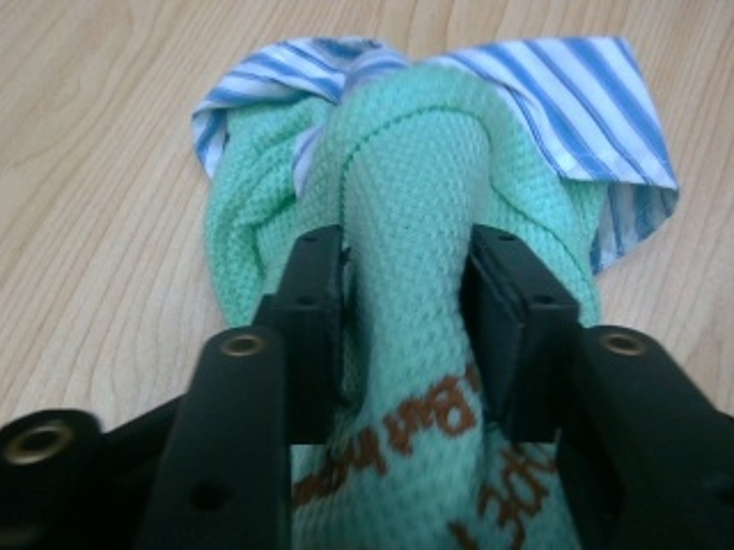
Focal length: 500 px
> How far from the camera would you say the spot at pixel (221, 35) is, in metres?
Roughly 0.191 m.
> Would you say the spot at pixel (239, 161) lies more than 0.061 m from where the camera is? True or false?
true
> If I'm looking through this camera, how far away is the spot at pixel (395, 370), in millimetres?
Approximately 82 mm.
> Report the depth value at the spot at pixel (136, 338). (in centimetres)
Roughly 15.6 cm from the viewpoint.
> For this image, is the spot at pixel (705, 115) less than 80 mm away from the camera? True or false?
false
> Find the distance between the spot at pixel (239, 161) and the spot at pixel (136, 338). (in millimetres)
About 64 mm.
